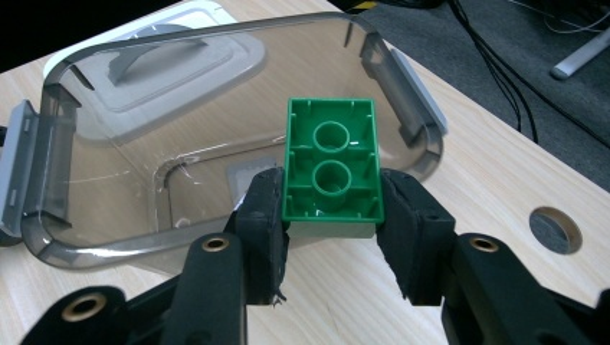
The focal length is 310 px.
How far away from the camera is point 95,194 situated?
0.213 m

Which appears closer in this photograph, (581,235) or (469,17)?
(581,235)

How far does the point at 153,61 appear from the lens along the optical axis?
23.5cm

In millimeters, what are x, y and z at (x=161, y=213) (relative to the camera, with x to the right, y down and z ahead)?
(-135, 39, 296)

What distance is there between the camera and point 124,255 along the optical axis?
14.9 centimetres

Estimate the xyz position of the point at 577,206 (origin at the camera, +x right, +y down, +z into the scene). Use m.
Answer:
(0.282, 0.035, 0.320)

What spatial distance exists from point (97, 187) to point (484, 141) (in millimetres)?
381

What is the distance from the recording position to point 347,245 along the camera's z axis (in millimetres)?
289

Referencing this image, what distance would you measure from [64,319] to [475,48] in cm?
171.0

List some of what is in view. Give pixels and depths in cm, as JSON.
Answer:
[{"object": "green brick", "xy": [331, 161], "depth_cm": 9.1}, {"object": "bin", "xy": [88, 216], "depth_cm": 19.7}]

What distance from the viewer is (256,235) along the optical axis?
73mm

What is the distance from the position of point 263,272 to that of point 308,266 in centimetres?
21.2

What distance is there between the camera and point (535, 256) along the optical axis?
29.1 cm

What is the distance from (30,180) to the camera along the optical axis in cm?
17.0

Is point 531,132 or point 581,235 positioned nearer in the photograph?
point 581,235

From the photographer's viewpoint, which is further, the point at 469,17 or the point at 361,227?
the point at 469,17

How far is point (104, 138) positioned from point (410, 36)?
148.9 cm

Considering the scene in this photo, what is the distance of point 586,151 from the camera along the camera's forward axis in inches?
45.59
